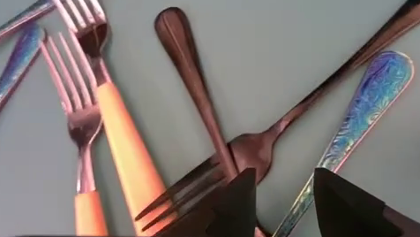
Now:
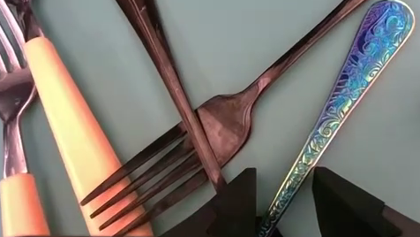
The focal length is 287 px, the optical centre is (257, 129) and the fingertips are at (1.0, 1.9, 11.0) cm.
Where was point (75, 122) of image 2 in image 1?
[132, 153]
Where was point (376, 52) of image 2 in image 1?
[377, 98]
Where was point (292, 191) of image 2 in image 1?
[300, 215]
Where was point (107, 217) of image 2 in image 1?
[153, 232]
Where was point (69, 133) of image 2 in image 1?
[126, 160]
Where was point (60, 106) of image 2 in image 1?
[121, 139]
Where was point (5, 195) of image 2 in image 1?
[78, 209]
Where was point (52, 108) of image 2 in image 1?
[115, 140]
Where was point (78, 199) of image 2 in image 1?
[132, 216]
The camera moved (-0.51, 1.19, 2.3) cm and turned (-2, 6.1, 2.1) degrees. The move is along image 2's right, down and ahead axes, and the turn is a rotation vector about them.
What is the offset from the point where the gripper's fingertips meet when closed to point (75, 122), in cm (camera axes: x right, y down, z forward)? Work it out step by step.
Same point in image 1: (132, 153)
Lens distortion: small
Corrected for the turn = (132, 153) rotated by (2, -6.1, -2.1) degrees = (95, 149)
Shift in y = 149 - 122 = 27 px
Pixels from centre = 149 - 129 = 20 px
Depth = (focal length * move down - pixels from centre * move ahead) / shift = (287 * 1.19 - 20 * 2.3) / 27 = (341.53 - 46) / 27 = 295.53 / 27 = 10.9 cm
Right of the camera = (x - centre x) * depth / focal length = (75 - 257) * 10.9 / 287 = -6.9 cm
Down from the camera = (y - centre y) * depth / focal length = (122 - 129) * 10.9 / 287 = -0.3 cm
From the fingertips = (right, down, depth) - fingertips = (-6.9, -0.3, 10.9) - (1.0, 1.9, 11.0) = (-7.9, -2.2, -0.1) cm
If I closed now, would that point be between the fingertips? no
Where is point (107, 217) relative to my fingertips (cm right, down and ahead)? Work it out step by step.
Same point in image 1: (153, 232)
Lens distortion: small
Corrected for the turn = (153, 232) rotated by (2, -6.1, -2.1) degrees = (122, 230)
Shift in x = 122 - 107 = 15 px
Pixels from centre = 122 - 257 = -135 px
Depth = (focal length * move right - pixels from centre * move ahead) / shift = (287 * (-0.51) - (-135) * 2.3) / 15 = (-146.37 - (-310.5)) / 15 = 164.13 / 15 = 10.9 cm
Right of the camera = (x - centre x) * depth / focal length = (107 - 257) * 10.9 / 287 = -5.7 cm
Down from the camera = (y - centre y) * depth / focal length = (217 - 129) * 10.9 / 287 = 3.3 cm
From the fingertips = (right, down, depth) - fingertips = (-5.7, 3.3, 10.9) - (1.0, 1.9, 11.0) = (-6.7, 1.4, -0.1) cm
If I closed now, would that point be between the fingertips? no
